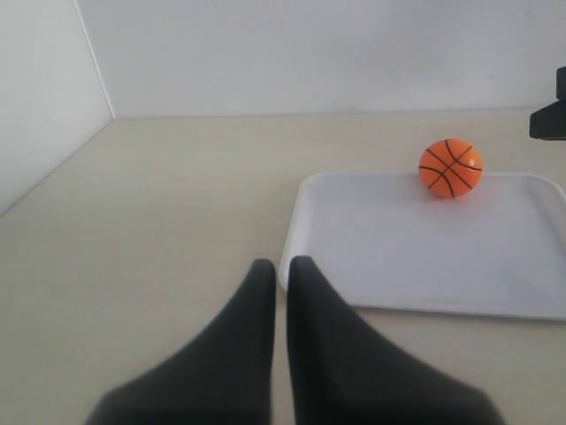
Query: How much does the wrist need to advance for the fingertips to be even with the ball at (x=451, y=166) in cm?
Result: The ball at (x=451, y=166): 30.4 cm.
Query: From the tips of the fingers, how far forward along the approach axis is the tray at (x=393, y=247) in cm?
Result: Around 24.9 cm forward.
Query: quick check: the ball at (x=451, y=166) left or right of the tool tip
Result: Right, as far as I can tell.
Query: Is the tray at (x=393, y=247) to the gripper's left or to its right?
Result: Right, as far as I can tell.
